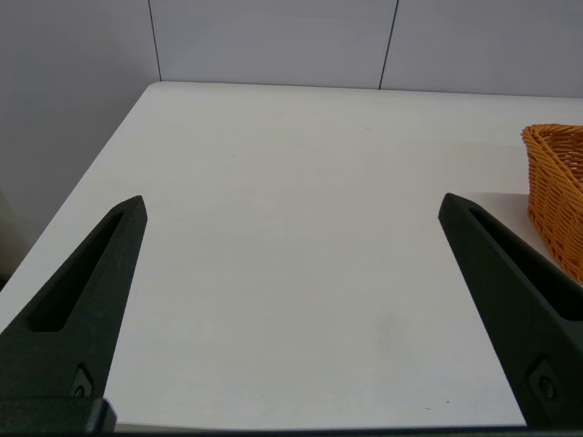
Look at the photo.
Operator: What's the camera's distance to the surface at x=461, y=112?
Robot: The depth is 63.7 centimeters.
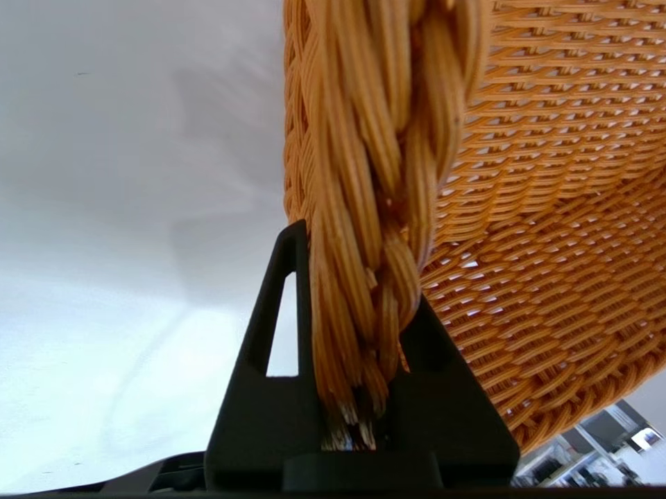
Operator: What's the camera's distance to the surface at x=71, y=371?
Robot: The depth is 20.5 centimeters.
